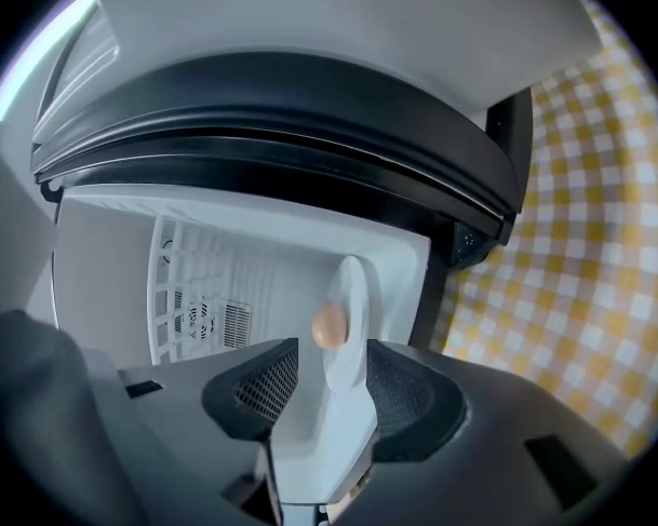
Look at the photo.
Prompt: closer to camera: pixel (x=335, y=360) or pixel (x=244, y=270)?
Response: pixel (x=335, y=360)

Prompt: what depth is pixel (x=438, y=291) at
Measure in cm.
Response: 9.6

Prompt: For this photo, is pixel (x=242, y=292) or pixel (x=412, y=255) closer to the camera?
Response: pixel (x=412, y=255)

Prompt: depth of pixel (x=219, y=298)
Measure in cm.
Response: 26.3

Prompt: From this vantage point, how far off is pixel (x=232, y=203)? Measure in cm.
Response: 7.8

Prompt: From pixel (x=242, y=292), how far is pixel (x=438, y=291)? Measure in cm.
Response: 28.8

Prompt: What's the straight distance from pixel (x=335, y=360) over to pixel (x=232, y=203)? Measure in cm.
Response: 18.4

